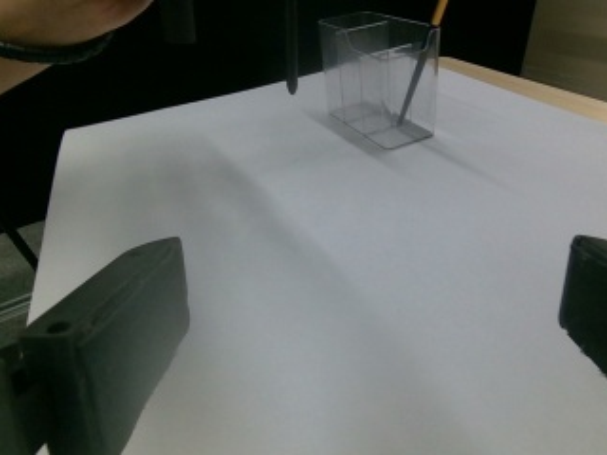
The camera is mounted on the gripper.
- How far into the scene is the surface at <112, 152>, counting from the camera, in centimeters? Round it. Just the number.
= 47
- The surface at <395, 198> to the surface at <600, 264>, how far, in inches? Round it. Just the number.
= 10
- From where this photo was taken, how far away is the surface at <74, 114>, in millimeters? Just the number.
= 1083
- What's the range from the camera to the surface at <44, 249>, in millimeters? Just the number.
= 337
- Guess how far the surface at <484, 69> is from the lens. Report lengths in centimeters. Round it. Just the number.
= 60
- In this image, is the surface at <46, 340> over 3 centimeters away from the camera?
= yes
